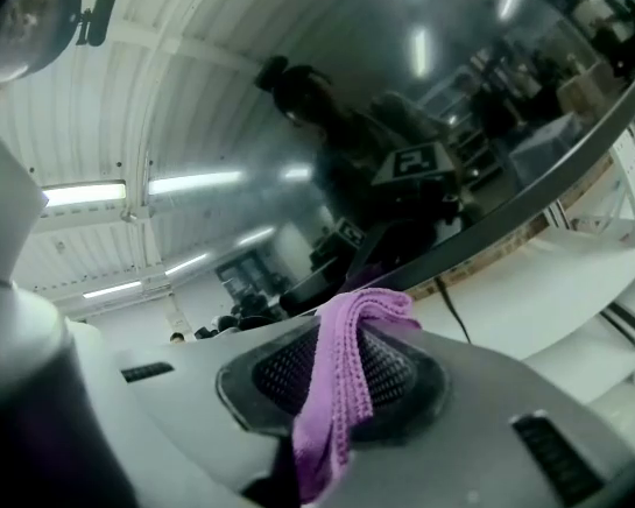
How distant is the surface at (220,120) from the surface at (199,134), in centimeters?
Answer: ~27.1 cm.
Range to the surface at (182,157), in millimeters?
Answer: ~1565 mm.
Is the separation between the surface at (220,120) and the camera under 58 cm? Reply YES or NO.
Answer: NO.
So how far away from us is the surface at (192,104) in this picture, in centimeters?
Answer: ~110.1 cm.
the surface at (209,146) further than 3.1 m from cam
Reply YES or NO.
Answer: NO.
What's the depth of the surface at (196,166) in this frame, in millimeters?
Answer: ~1783 mm.
